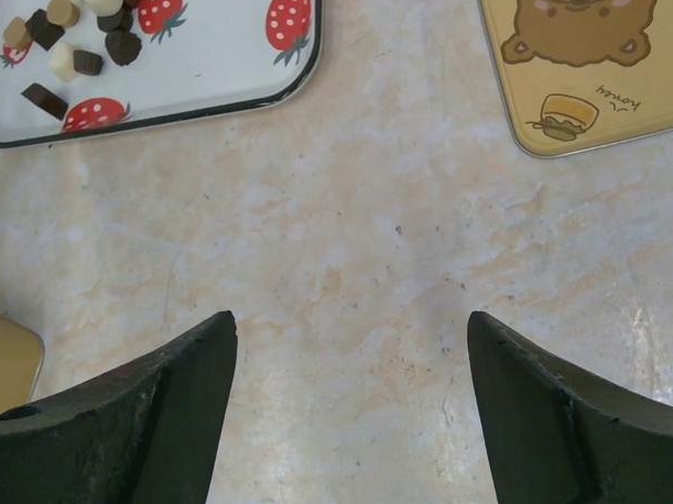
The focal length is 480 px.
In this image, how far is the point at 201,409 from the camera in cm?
11.5

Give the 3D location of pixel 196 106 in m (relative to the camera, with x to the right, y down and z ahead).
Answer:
(-0.111, -0.117, 0.388)

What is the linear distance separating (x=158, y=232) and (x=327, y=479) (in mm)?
228

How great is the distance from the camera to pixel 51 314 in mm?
420

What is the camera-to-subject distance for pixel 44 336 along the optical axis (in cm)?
41.9

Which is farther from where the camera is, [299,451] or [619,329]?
[299,451]

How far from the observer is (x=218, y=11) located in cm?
39.4

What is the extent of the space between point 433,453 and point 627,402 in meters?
0.233

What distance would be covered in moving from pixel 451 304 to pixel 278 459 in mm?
159

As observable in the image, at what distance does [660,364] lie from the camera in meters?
0.249

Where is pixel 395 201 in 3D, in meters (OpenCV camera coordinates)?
(0.040, -0.034, 0.319)

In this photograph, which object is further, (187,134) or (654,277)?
(187,134)

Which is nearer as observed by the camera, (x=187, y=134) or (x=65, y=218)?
(x=187, y=134)

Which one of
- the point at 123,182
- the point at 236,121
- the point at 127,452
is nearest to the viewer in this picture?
the point at 127,452

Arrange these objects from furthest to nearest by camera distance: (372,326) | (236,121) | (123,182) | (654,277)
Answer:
(123,182) > (236,121) > (372,326) > (654,277)

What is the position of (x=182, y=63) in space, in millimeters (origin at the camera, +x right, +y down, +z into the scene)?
(-127, -156, 401)

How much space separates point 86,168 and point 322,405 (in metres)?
0.294

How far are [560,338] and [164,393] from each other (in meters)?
0.242

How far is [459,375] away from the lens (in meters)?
0.288

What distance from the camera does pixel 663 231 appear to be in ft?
0.843

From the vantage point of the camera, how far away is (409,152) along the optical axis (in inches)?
12.60

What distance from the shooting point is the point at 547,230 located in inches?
11.04

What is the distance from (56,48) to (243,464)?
390mm
